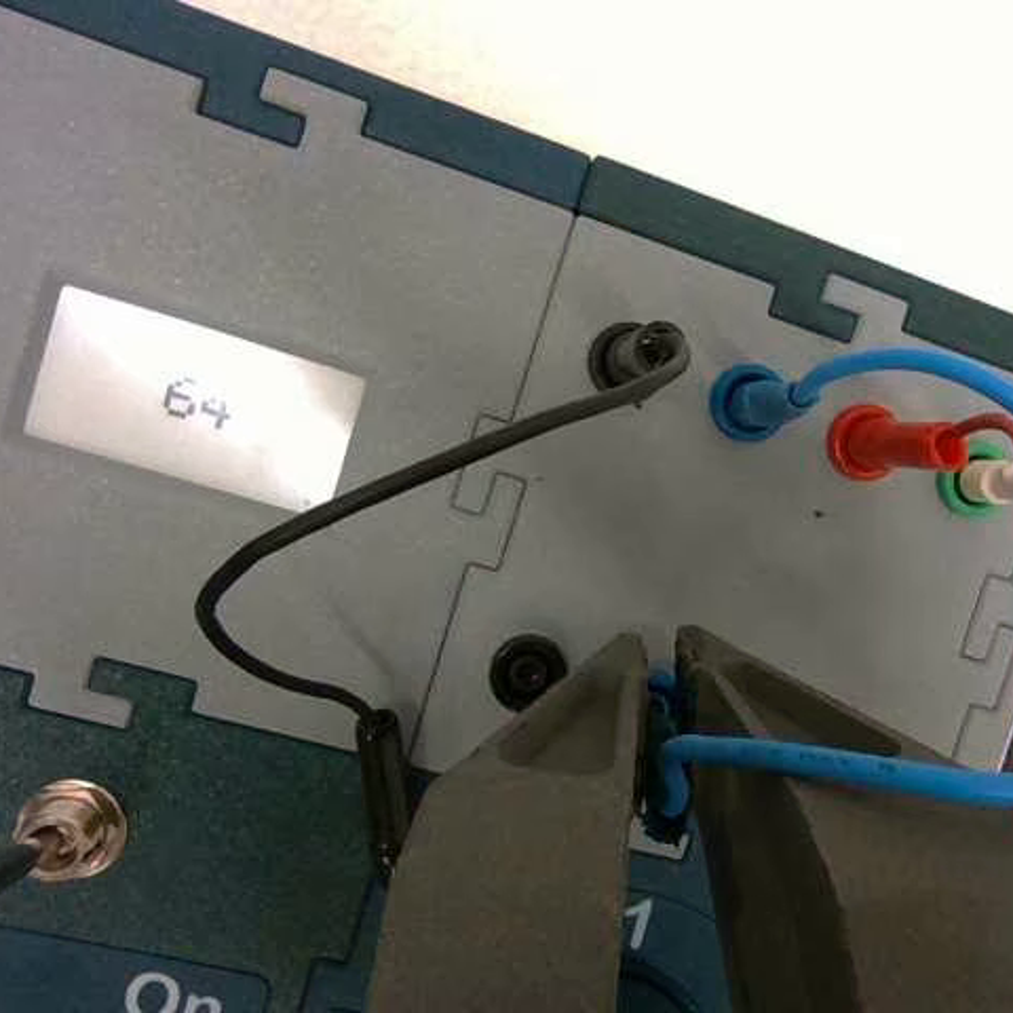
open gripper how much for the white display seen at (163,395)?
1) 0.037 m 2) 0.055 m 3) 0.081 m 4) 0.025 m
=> 4
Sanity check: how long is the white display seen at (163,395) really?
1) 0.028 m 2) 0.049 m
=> 2
